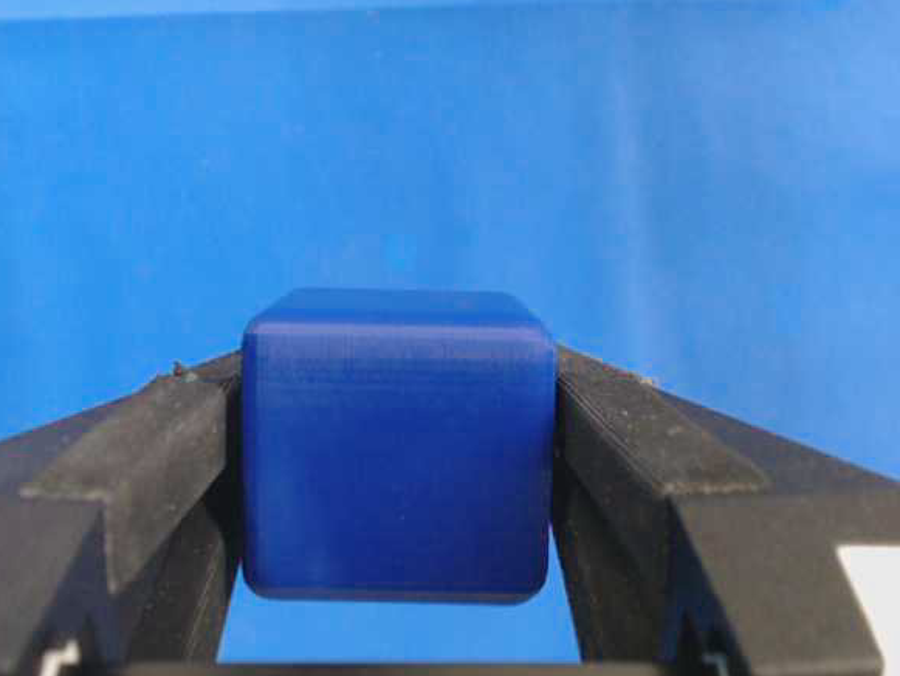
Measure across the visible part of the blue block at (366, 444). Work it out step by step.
True size ~ 4.1 cm
Edges: (241, 442), (551, 448)
Size in pixels = sqrt((551 - 241)**2 + (448 - 442)**2) = 310 px
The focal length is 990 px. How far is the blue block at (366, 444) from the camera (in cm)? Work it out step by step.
Distance from the camera = focal length * true size / size in pixels = 990 * 4.1 / 310 = 13.1 cm
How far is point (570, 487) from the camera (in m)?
0.140
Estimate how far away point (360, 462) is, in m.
0.131
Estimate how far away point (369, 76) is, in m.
0.337
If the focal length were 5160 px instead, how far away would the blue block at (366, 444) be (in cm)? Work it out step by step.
Distance from the camera = focal length * true size / size in pixels = 5160 * 4.1 / 310 = 68.2 cm
